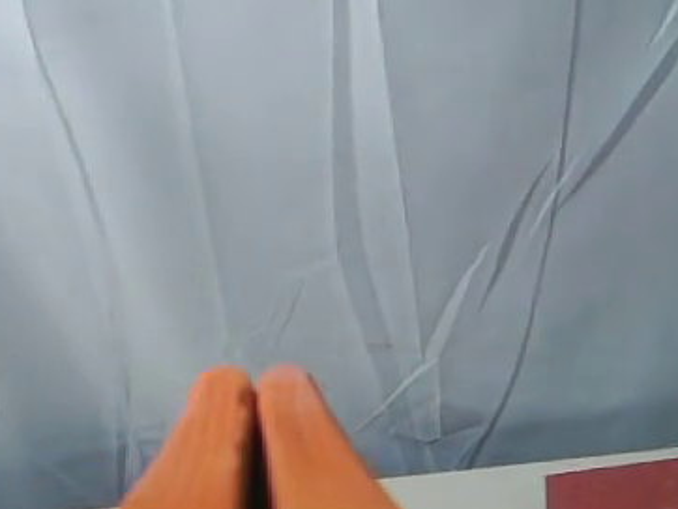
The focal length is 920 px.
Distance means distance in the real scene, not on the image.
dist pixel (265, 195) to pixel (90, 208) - 13.4 cm.
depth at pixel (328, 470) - 9.1 cm.
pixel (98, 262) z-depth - 70.7 cm.
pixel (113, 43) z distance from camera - 64.7 cm.
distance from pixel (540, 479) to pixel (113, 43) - 45.8 cm.
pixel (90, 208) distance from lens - 69.0 cm.
